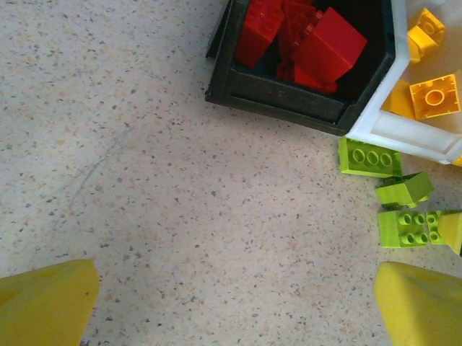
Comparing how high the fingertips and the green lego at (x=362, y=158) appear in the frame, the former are lower.
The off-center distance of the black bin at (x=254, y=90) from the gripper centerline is 0.013 m to the right.
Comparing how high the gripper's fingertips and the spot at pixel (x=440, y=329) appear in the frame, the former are higher.
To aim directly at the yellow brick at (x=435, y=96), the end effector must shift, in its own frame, up.
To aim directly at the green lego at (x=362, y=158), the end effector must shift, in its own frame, down.
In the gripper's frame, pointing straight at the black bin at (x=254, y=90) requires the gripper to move up.
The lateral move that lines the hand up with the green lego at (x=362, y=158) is 0.114 m to the right.
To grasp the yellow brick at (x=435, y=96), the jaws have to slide right.
